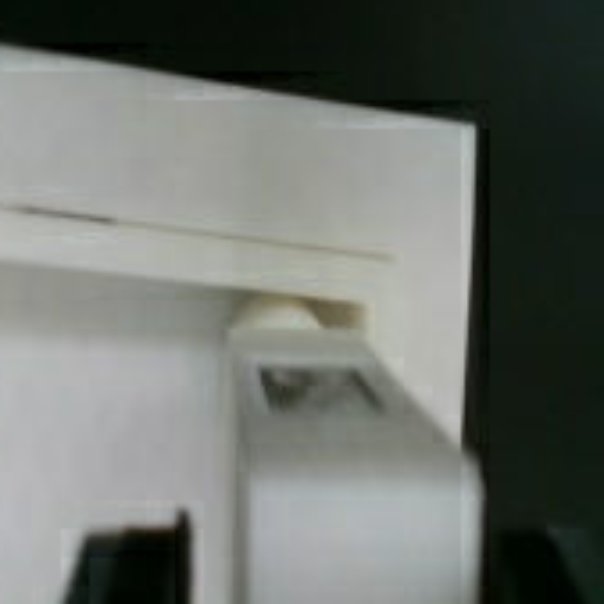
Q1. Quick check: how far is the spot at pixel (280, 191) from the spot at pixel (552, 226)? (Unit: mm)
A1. Estimated: 94 mm.

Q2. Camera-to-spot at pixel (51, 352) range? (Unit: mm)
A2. The depth is 155 mm.

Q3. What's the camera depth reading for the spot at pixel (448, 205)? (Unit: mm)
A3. That's 143 mm.

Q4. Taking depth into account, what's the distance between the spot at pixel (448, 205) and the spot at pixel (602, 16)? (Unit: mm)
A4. Looks like 74 mm.

